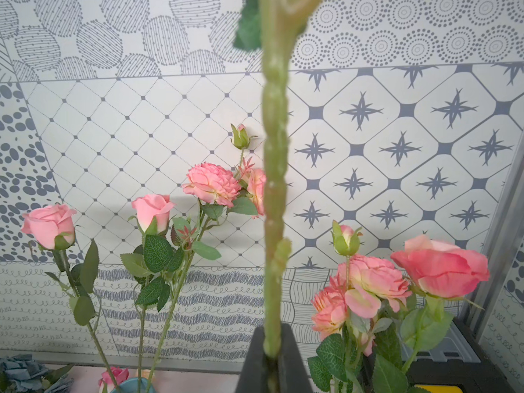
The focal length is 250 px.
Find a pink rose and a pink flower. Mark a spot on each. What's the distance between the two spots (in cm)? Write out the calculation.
Pink rose: pixel (47, 222), depth ≈ 32.0 cm
Pink flower: pixel (214, 185), depth ≈ 31.2 cm
Gap across the image ≈ 22.3 cm
Depth gap = 32.0 − 31.2 = 0.8 cm
Total distance = √(gap across the image² + depth gap²) = √(22.3² + 0.8²) = 22.3 cm
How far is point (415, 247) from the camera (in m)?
0.251
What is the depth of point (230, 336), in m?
0.586
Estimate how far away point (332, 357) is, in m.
0.218
